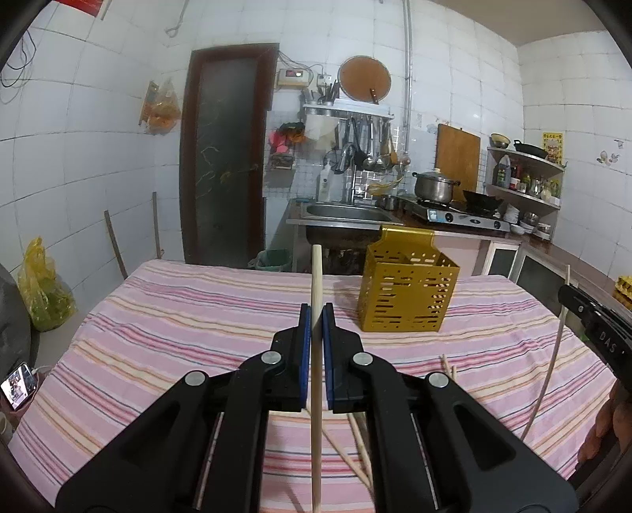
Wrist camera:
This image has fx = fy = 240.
Tell me which of point column 397, row 86 and the pink striped cloth seen at column 178, row 316 is more distant from the lens.
[a] point column 397, row 86
[b] the pink striped cloth seen at column 178, row 316
=> a
Give the depth of the door seen at column 225, row 158 relative to the camera.
[a] 152 cm
[b] 797 cm
[c] 264 cm
[d] 458 cm
=> a
Which has the lower depth value, the yellow perforated utensil holder seen at column 407, row 294 or the pale wooden chopstick seen at column 316, row 272?
[a] the pale wooden chopstick
[b] the yellow perforated utensil holder
=> a
Out of point column 179, row 432 and point column 201, row 147, which one is the farther away?
[a] point column 179, row 432
[b] point column 201, row 147
=> b
